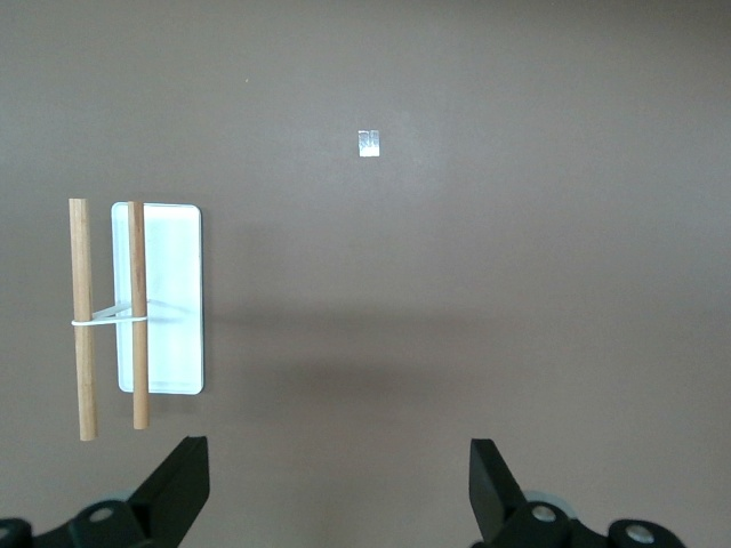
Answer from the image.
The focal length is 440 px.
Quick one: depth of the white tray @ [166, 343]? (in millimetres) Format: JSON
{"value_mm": 558}
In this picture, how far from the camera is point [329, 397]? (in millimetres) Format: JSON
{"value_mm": 578}
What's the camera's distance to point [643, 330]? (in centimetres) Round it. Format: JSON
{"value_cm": 57}
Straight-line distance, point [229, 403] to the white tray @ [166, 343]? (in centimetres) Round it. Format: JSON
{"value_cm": 11}
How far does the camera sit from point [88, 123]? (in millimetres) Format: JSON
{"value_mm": 529}
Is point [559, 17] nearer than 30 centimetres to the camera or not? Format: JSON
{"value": false}
